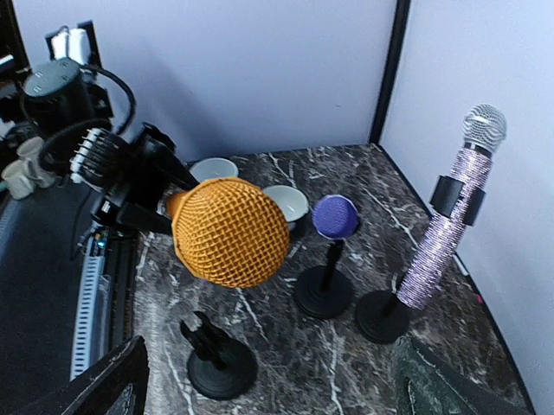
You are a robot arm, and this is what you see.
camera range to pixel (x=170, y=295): 53.3 centimetres.
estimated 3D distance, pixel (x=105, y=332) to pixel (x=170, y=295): 15.0 centimetres.
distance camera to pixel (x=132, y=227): 23.6 centimetres.
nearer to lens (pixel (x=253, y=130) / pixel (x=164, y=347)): Pixel (x=164, y=347).
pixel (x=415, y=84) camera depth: 69.7 centimetres.
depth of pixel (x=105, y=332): 46.4 centimetres.
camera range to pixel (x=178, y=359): 44.7 centimetres.
